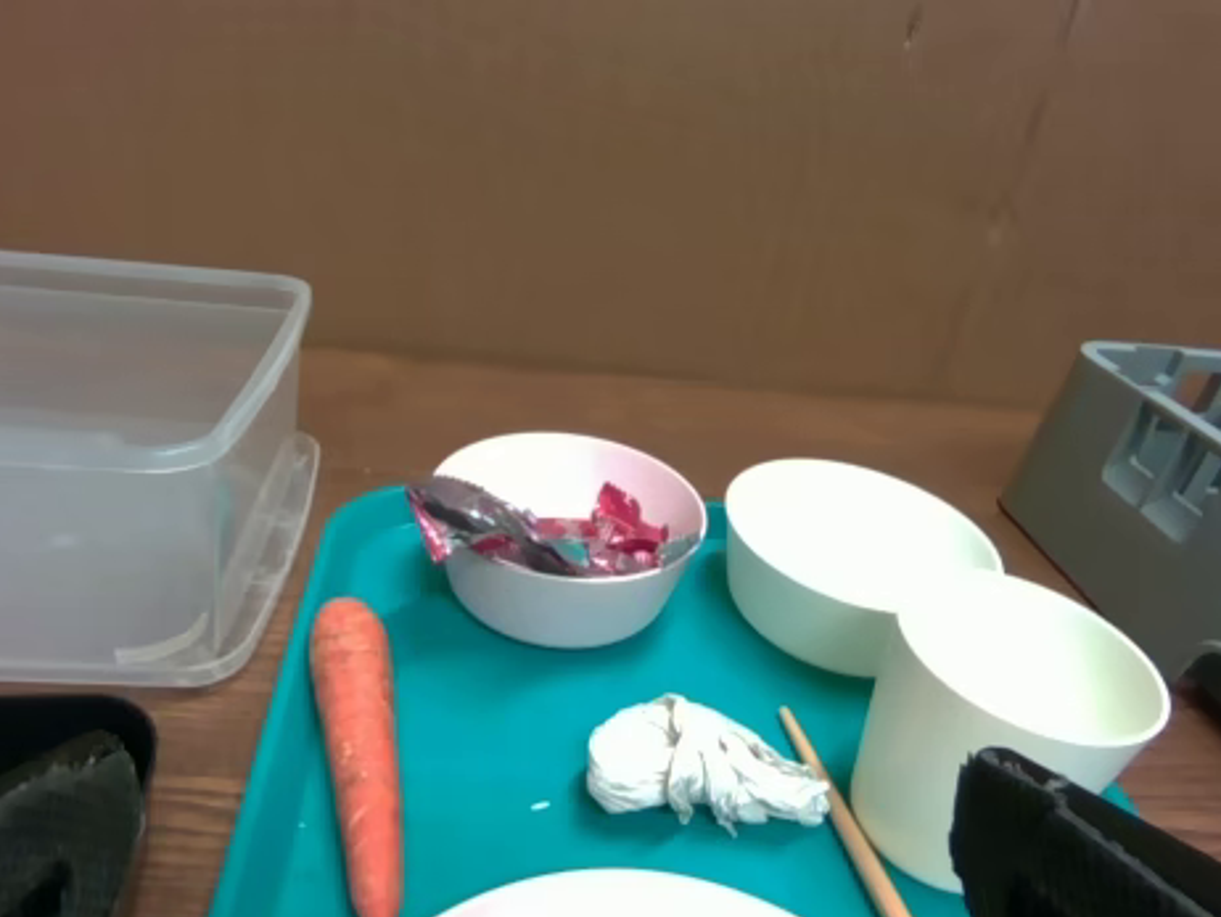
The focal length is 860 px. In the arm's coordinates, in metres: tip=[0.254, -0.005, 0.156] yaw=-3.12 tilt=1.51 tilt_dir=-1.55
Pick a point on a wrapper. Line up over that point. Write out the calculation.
Wrapper: at (590, 527)
Spot straight below the gripper: below the image
Error right in the image ≈ 0.029 m
Error up in the image ≈ 0.225 m
Image right, in the arm's axes = (cos(yaw), sin(yaw)) = (cos(-3.12), sin(-3.12)) = (-1.000, -0.022)
Image up, in the arm's axes = (-sin(yaw), cos(yaw)) = (0.022, -1.000)
Move = error right × image right + error up × image up = 0.029 × (-1.000, -0.022) + 0.225 × (0.022, -1.000) = (-0.024, -0.226) m
Target = tip + move = (0.254, -0.005) + (-0.024, -0.226) = (0.230, -0.231) m
Length of the move = √((-0.024)² + (-0.226)²) = 0.227 m
Already lined up (within 0.02 m)? 0.227 ≥ 0.02, so no
